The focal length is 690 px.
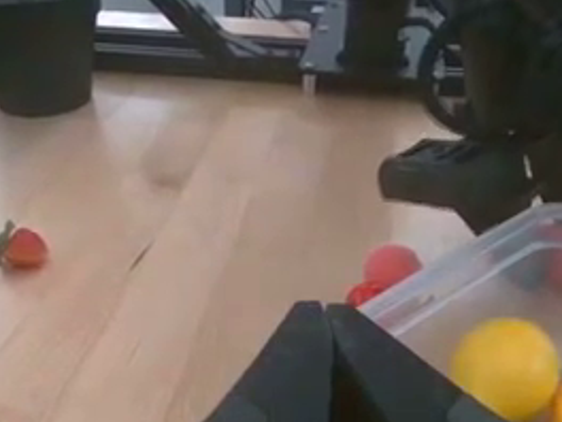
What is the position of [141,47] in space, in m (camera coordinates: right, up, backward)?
(-0.134, 0.156, -0.662)

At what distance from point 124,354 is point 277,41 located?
0.42 meters

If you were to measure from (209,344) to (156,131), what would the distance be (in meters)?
0.25

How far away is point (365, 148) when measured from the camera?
53.4 cm

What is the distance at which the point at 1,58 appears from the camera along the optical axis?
1.788ft

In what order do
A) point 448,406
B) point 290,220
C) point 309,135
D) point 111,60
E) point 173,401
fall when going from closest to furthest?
point 448,406, point 173,401, point 290,220, point 309,135, point 111,60

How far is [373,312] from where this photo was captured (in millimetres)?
265

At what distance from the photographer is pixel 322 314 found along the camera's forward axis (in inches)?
3.95

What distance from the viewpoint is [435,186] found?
1.082 feet

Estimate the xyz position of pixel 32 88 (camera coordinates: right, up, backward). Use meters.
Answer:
(-0.203, 0.100, -0.560)

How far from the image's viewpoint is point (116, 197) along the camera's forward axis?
46.7 cm

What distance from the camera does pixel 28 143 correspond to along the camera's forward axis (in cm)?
53.4

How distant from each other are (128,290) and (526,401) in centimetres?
21.3

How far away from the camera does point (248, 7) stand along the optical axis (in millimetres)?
1968

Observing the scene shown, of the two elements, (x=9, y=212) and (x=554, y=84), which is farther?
(x=9, y=212)

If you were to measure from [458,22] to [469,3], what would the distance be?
0.035 feet

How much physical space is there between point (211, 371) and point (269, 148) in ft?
0.79

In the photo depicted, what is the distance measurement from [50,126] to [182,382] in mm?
315

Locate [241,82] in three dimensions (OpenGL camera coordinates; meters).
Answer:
(-0.037, 0.119, -0.645)

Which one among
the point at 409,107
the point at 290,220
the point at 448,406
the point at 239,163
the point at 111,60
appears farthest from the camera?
the point at 111,60

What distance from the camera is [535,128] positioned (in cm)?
34.0

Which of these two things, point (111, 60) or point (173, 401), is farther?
point (111, 60)

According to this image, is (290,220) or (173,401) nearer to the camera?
(173,401)
